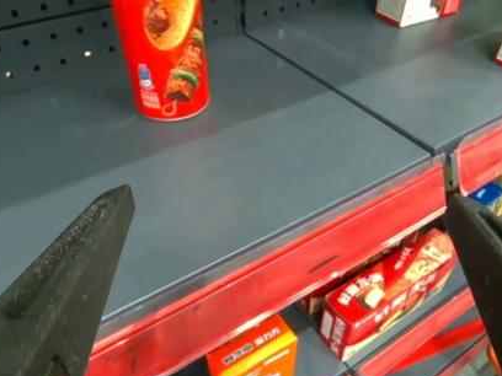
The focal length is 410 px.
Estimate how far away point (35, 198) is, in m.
0.29
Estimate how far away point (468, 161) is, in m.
0.33
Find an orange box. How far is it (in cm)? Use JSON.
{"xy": [252, 363], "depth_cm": 46.9}
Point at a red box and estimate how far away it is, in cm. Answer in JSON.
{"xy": [386, 290], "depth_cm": 61.3}
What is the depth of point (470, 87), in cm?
39.0
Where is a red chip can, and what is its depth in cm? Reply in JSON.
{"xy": [160, 23], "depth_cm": 29.1}
